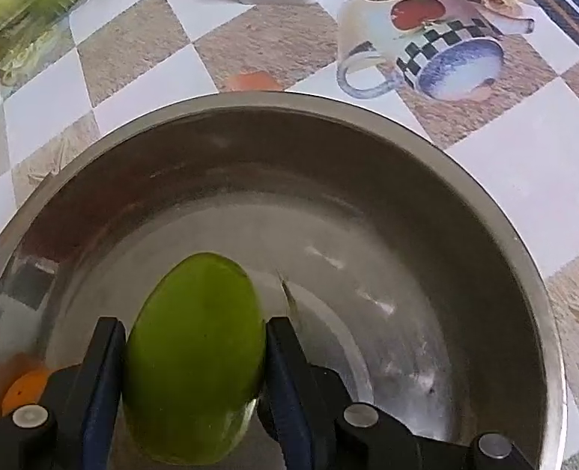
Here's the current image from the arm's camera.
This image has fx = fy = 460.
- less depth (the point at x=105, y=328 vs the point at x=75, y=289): point at x=105, y=328
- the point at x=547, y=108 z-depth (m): 0.158
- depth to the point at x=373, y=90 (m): 0.183
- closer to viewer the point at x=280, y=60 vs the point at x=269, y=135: point at x=269, y=135
